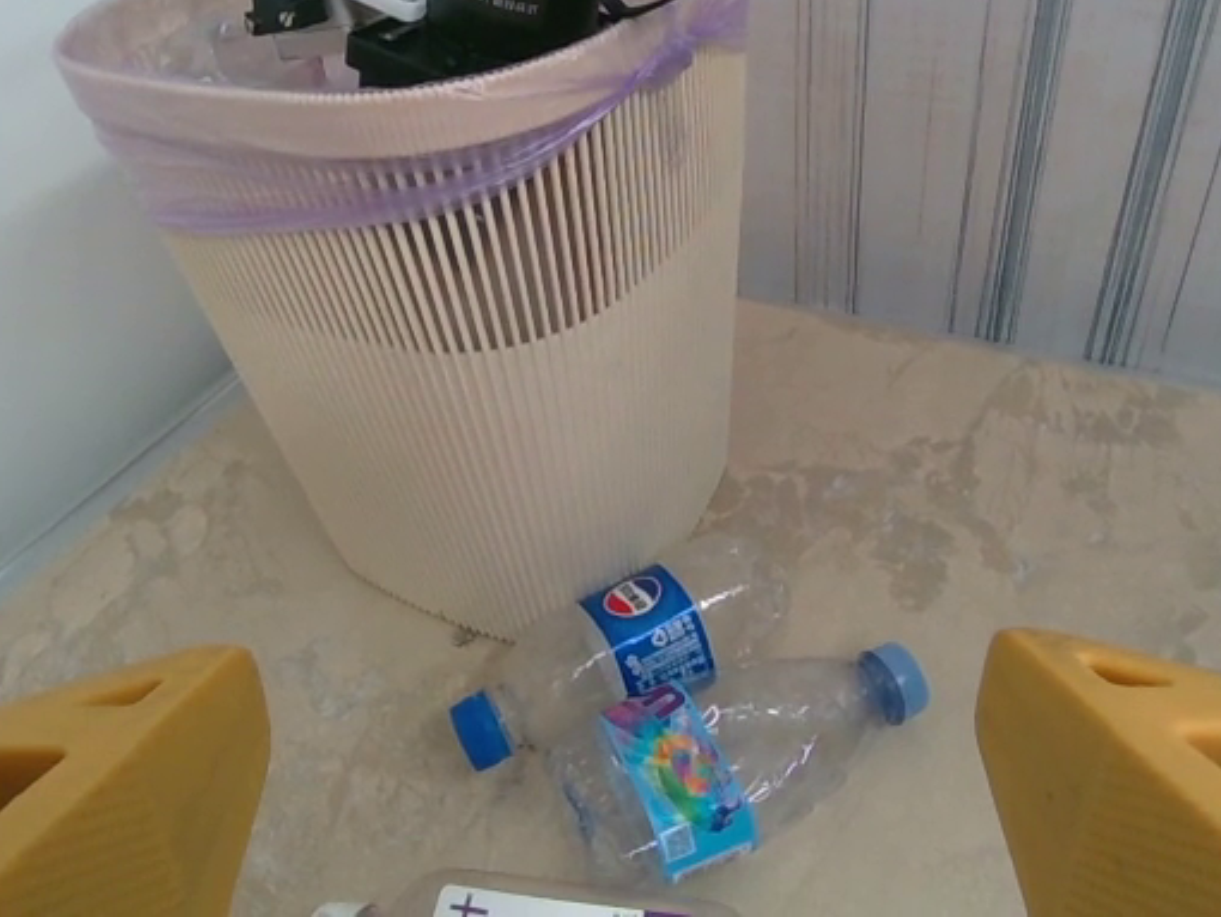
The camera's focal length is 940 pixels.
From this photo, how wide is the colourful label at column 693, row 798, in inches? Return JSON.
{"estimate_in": 1.4}
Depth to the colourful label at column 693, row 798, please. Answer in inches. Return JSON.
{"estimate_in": 13.8}
